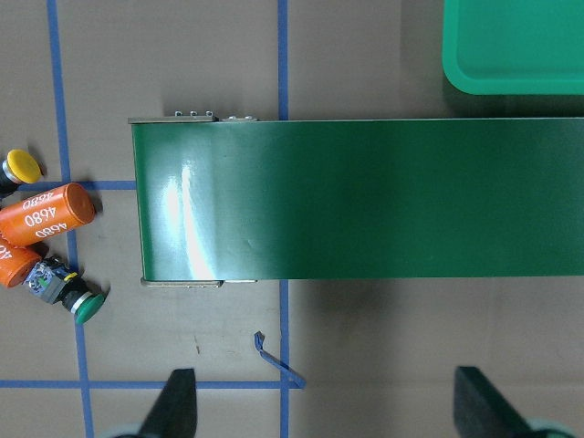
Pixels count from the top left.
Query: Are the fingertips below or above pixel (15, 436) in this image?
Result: Above
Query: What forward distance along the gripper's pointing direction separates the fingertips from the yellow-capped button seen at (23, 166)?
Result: 11.6 in
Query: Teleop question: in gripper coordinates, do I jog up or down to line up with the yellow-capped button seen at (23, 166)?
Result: Up
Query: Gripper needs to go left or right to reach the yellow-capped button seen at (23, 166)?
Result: Left
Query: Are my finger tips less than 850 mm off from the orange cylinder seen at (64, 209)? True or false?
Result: True
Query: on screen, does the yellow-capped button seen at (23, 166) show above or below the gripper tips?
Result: Above
